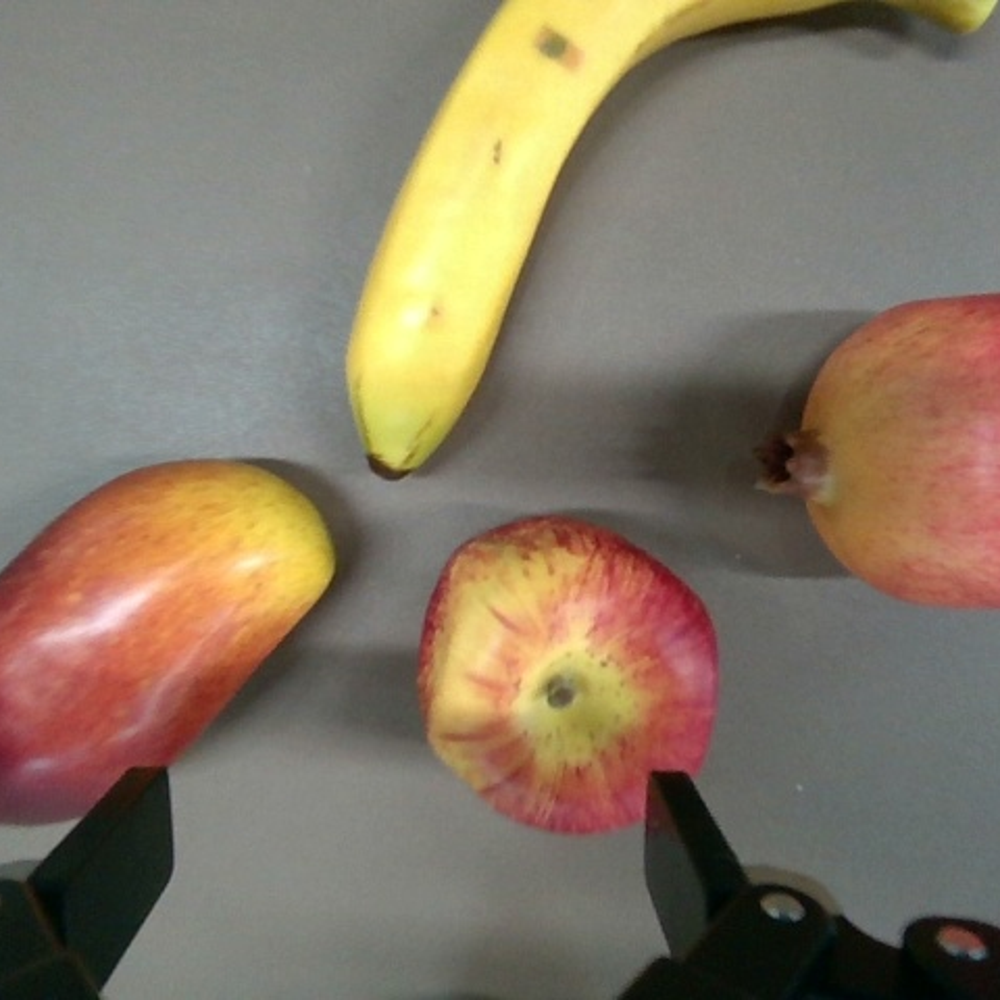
- Would a person facing the camera see the apple to the left of the mango?
= yes
- Pushing the mango from its left side in the image, would it travel toward the middle or the edge of the photo?
= the middle
